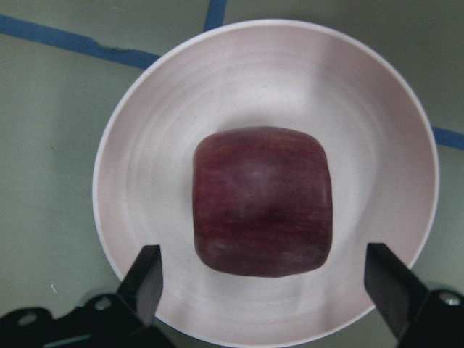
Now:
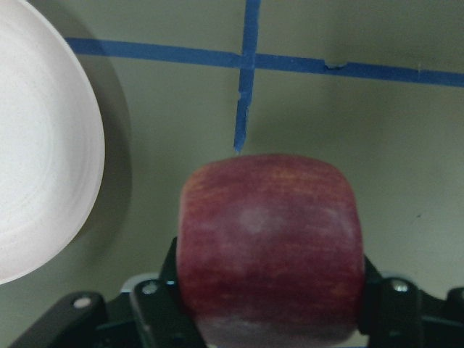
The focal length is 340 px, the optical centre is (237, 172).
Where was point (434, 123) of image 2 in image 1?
out of view
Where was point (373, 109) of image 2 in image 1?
out of view
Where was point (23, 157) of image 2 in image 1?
hidden
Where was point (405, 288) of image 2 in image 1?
on the gripper
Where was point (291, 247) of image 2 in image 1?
moved
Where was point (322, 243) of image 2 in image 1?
moved
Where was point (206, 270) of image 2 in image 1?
moved
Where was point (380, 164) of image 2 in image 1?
out of view
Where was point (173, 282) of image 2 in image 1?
on the gripper
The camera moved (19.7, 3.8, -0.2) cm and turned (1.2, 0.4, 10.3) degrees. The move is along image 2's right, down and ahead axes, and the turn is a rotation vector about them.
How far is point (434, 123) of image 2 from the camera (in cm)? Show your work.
Match in image 1: out of view, so can't triangulate
Depth: about 25.5 cm
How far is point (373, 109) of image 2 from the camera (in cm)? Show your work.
Match in image 1: out of view, so can't triangulate
Depth: about 24.7 cm
